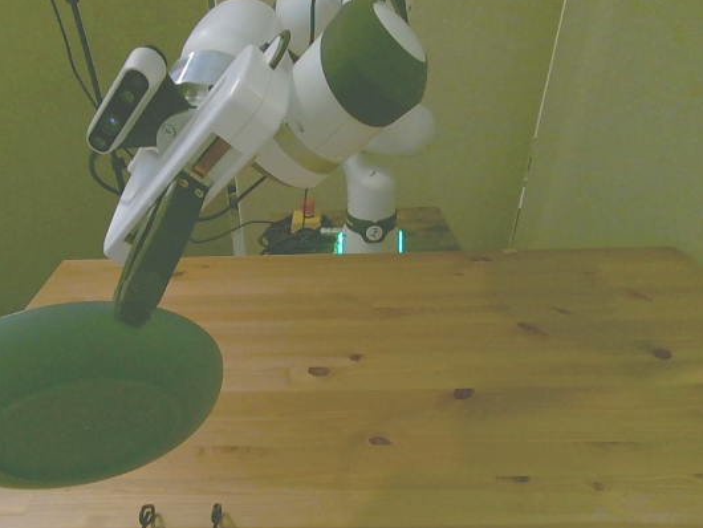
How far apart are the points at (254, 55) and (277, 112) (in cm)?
4.6
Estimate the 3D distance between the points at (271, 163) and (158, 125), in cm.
11.5
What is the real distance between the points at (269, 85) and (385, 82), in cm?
16.2
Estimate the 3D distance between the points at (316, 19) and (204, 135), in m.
0.333
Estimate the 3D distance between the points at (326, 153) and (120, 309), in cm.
24.4
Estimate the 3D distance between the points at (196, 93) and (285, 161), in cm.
11.9
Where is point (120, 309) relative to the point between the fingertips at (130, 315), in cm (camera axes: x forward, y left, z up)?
-0.3, 0.5, 0.3
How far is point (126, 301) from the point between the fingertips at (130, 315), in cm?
1.0
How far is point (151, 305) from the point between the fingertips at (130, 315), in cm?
1.3
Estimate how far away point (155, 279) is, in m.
0.302
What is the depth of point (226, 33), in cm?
41.2
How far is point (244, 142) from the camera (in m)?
0.303
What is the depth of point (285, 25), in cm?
58.3
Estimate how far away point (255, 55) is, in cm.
31.2
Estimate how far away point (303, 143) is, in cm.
45.2
